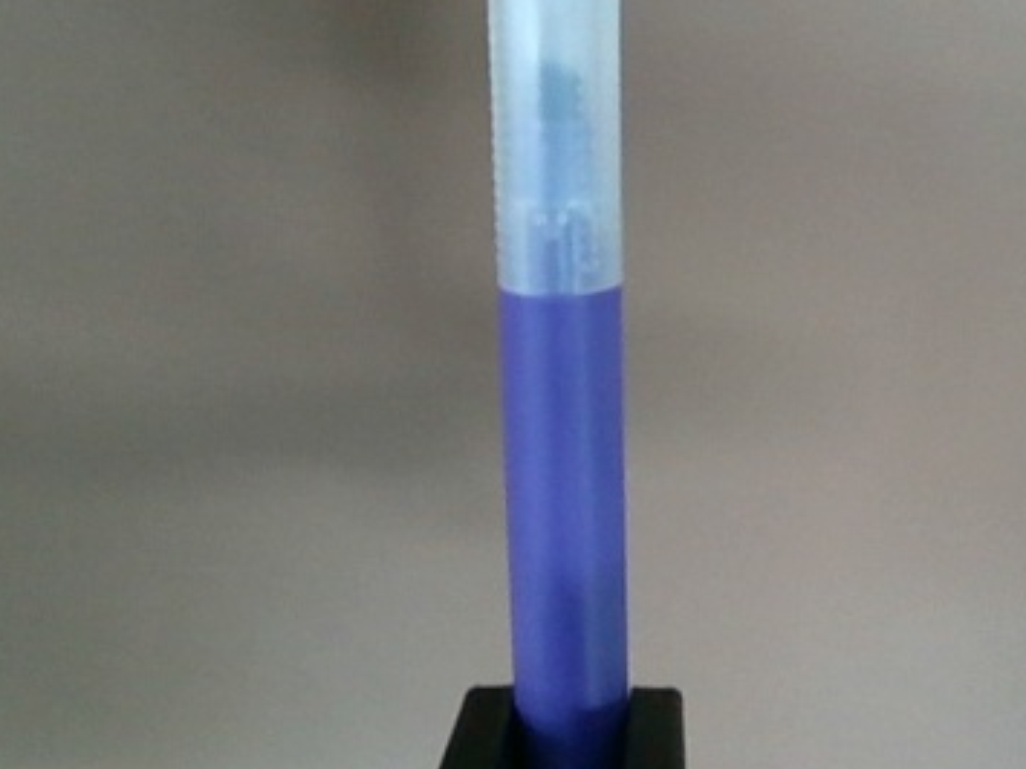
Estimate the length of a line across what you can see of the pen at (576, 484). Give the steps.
Real size ≈ 1.5 cm
Edges: (507, 486), (625, 484)
Apparent size = √((625 - 507)² + (486 - 484)²) = 118 px
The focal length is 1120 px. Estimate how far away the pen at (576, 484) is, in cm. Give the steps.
Distance from the camera = focal length · real size / apparent size = 1120 · 1.5 / 118 = 14.2 cm
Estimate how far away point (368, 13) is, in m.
0.21
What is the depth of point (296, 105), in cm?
21.8
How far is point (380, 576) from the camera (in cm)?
28.4
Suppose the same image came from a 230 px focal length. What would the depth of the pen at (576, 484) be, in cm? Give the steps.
Distance from the camera = focal length · real size / apparent size = 230 · 1.5 / 118 = 2.9 cm
